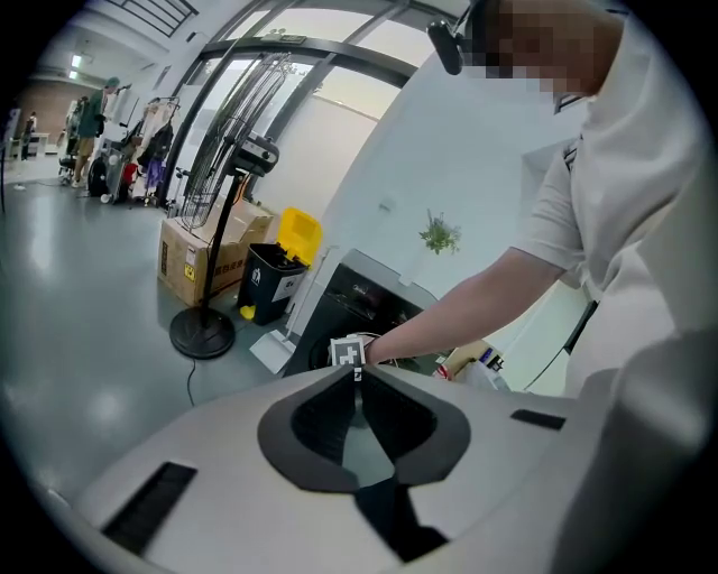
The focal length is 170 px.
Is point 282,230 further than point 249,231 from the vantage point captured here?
Yes

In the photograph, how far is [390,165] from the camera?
42.63 inches

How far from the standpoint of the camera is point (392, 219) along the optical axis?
1185 mm

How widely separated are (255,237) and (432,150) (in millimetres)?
1537

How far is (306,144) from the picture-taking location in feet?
4.203

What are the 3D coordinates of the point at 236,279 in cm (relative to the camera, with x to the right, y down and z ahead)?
(-105.0, -5.1, 127.3)

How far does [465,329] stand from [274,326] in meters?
1.342

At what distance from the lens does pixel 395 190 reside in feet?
3.705

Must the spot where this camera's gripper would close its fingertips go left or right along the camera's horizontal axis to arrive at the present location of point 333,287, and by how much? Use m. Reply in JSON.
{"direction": "left", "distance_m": 0.095}

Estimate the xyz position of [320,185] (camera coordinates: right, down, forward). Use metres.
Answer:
(-0.341, -0.889, 1.359)

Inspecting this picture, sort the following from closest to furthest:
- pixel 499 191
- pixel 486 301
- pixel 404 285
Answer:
1. pixel 486 301
2. pixel 404 285
3. pixel 499 191

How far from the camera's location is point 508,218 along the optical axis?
108.7 centimetres

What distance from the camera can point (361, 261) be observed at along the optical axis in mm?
755

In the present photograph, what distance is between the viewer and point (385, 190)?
1.136 meters

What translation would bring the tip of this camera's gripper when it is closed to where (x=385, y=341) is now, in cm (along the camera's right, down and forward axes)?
(4.6, 6.1, 22.5)

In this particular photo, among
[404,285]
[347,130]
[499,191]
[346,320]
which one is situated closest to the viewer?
[346,320]

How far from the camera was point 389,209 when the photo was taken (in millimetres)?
1169

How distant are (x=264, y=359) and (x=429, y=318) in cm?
107.4

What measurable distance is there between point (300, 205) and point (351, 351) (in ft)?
4.923

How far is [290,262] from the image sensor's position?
3.976 feet

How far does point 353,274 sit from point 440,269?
3.109 feet

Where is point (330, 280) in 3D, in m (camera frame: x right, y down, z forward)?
(-0.098, -0.017, 0.579)

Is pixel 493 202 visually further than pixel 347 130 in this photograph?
No

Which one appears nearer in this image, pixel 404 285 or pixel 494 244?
pixel 404 285

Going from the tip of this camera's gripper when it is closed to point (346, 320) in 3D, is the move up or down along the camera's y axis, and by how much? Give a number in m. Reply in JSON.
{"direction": "down", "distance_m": 0.072}

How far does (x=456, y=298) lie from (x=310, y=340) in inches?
22.82

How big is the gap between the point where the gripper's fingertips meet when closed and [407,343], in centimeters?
21.1
